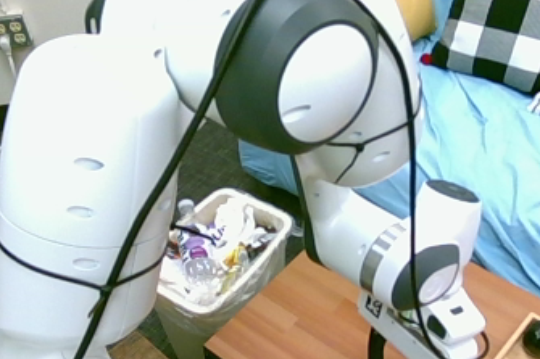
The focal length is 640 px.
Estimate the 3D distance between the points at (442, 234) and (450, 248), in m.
0.019
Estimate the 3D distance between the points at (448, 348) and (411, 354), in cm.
8.4
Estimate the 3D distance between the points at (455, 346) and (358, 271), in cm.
17.1
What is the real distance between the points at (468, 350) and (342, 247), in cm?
21.8
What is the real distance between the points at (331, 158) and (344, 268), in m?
0.230
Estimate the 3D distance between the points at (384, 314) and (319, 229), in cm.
21.4
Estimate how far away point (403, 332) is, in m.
0.883
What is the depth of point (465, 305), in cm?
82.7
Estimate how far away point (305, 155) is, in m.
0.627
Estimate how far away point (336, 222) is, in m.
0.760
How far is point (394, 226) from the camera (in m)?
0.739
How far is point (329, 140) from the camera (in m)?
0.542
